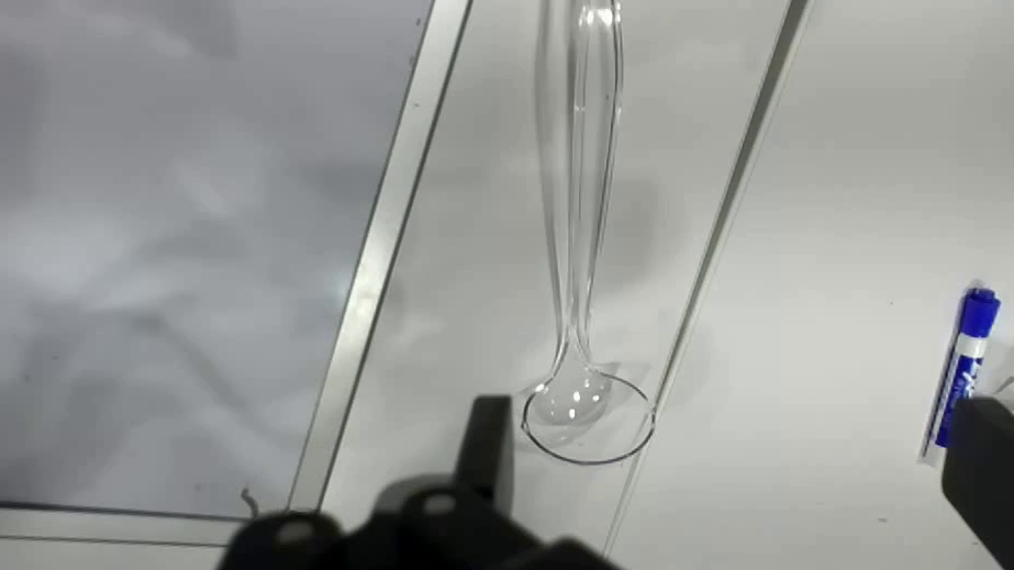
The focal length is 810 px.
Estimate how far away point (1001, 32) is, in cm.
42.3
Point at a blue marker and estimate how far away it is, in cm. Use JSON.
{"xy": [961, 367], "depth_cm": 49.9}
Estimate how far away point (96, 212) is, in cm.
25.9
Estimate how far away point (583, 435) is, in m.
0.393
